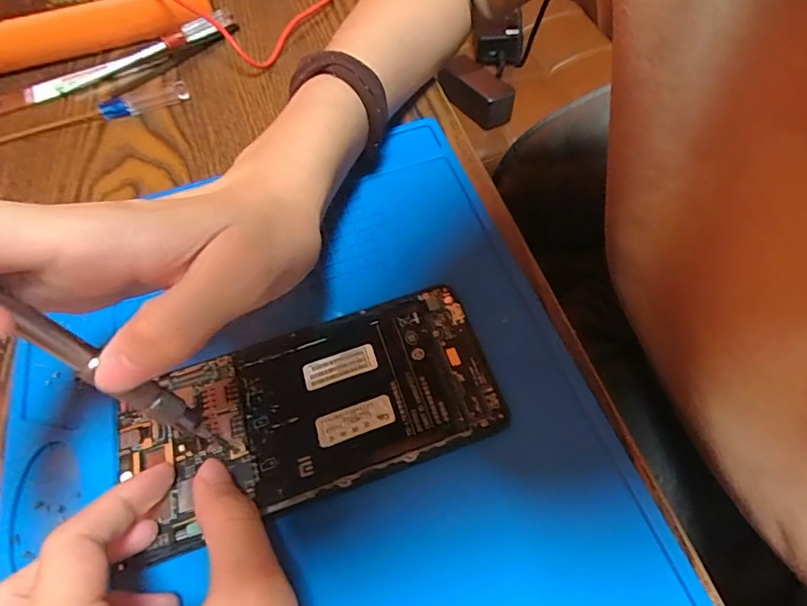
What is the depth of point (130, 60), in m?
0.35
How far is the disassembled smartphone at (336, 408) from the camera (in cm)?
20.4
